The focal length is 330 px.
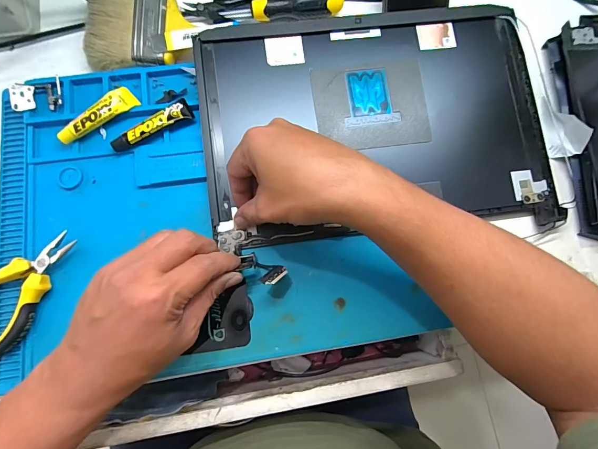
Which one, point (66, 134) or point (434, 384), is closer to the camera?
point (66, 134)

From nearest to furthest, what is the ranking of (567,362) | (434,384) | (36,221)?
(567,362), (36,221), (434,384)

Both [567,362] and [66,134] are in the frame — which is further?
[66,134]

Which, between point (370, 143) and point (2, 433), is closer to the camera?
point (2, 433)

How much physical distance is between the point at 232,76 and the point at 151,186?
0.14 metres

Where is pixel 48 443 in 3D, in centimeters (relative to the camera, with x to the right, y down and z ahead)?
(-16.2, 14.2, 21.6)

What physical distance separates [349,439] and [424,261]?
0.21m

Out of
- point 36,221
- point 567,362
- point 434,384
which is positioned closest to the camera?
point 567,362

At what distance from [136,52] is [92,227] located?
192mm

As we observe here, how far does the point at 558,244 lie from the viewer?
352 millimetres

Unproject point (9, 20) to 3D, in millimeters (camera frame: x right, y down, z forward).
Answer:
(-296, -209, 338)

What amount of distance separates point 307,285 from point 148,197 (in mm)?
186

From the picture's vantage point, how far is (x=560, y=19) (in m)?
0.40

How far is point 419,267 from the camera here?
0.780ft

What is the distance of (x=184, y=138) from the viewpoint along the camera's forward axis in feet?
1.15

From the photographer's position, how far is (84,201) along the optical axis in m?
0.33

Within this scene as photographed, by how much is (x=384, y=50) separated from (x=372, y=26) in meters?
0.03

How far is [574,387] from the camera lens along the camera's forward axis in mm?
215

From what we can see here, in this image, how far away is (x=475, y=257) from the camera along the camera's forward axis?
0.731ft

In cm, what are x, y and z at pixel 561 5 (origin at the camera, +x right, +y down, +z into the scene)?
(32.8, -27.4, 41.0)

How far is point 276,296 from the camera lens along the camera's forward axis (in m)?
0.33

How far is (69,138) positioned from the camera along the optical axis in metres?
0.33

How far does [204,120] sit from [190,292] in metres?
0.19
